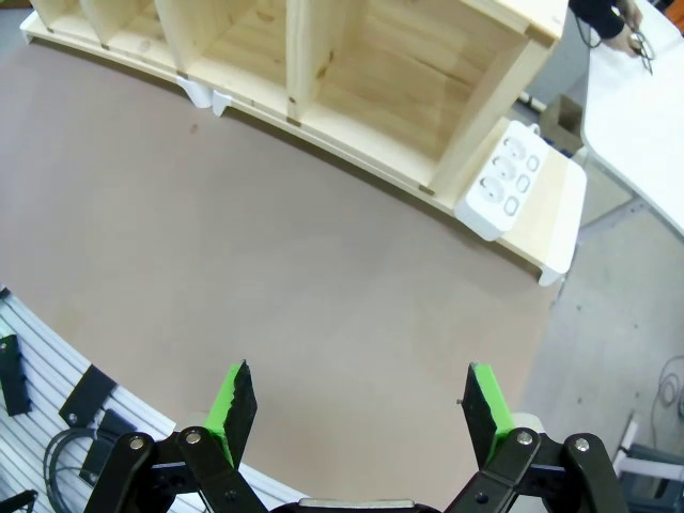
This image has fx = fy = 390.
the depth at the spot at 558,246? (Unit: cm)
Estimated at 48.1 centimetres.

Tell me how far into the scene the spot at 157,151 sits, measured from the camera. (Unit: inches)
I'd estimate 20.1 inches.

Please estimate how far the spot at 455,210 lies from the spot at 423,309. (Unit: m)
It's about 0.135 metres.

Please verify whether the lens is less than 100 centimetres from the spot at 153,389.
Yep

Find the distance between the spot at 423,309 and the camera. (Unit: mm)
Maybe 496 millimetres.

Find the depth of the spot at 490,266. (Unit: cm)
Around 52.3 centimetres.

